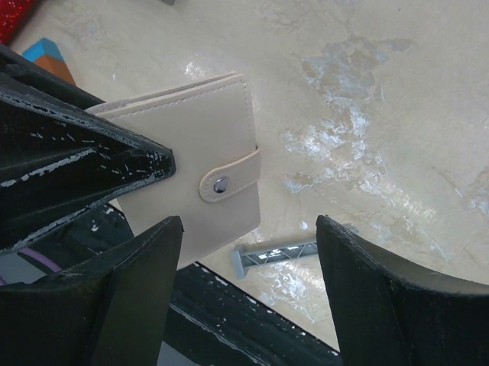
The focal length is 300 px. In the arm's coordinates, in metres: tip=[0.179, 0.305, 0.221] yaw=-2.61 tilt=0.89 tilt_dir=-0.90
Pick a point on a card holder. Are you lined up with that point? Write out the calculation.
Card holder: at (206, 152)
Where the gripper would land if it went straight down: (259, 216)
Error right in the picture ≈ -0.021 m
Error up in the picture ≈ 0.035 m
Picture right, in the arm's axes = (cos(yaw), sin(yaw)) = (cos(-2.61), sin(-2.61)) = (-0.862, -0.507)
Picture up, in the arm's axes = (-sin(yaw), cos(yaw)) = (0.507, -0.862)
Move = error right * picture right + error up * picture up = -0.021 * (-0.862, -0.507) + 0.035 * (0.507, -0.862) = (0.036, -0.020) m
New position = tip + move = (0.179, 0.305) + (0.036, -0.020) = (0.215, 0.285) m
Distance to move = sqrt(0.036^2 + (-0.020)^2) = 0.041 m
Lined up (within 0.02 m)? 0.041 >= 0.02, so no
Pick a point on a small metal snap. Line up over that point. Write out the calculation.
Small metal snap: at (221, 184)
Where the gripper would land if it went straight down: (259, 216)
Error right in the picture ≈ -0.016 m
Error up in the picture ≈ 0.020 m
Picture right, in the arm's axes = (cos(yaw), sin(yaw)) = (cos(-2.61), sin(-2.61)) = (-0.862, -0.507)
Picture up, in the arm's axes = (-sin(yaw), cos(yaw)) = (0.507, -0.862)
Move = error right * picture right + error up * picture up = -0.016 * (-0.862, -0.507) + 0.020 * (0.507, -0.862) = (0.024, -0.009) m
New position = tip + move = (0.179, 0.305) + (0.024, -0.009) = (0.203, 0.296) m
Distance to move = sqrt(0.024^2 + (-0.009)^2) = 0.026 m
Lined up already (within 0.02 m)? 0.026 >= 0.02, so no
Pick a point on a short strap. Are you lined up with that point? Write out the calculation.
Short strap: at (233, 174)
Where the gripper would land if it went straight down: (259, 216)
Error right in the picture ≈ -0.011 m
Error up in the picture ≈ 0.025 m
Picture right, in the arm's axes = (cos(yaw), sin(yaw)) = (cos(-2.61), sin(-2.61)) = (-0.862, -0.507)
Picture up, in the arm's axes = (-sin(yaw), cos(yaw)) = (0.507, -0.862)
Move = error right * picture right + error up * picture up = -0.011 * (-0.862, -0.507) + 0.025 * (0.507, -0.862) = (0.022, -0.016) m
New position = tip + move = (0.179, 0.305) + (0.022, -0.016) = (0.201, 0.289) m
Distance to move = sqrt(0.022^2 + (-0.016)^2) = 0.027 m
Lined up (within 0.02 m)? 0.027 >= 0.02, so no
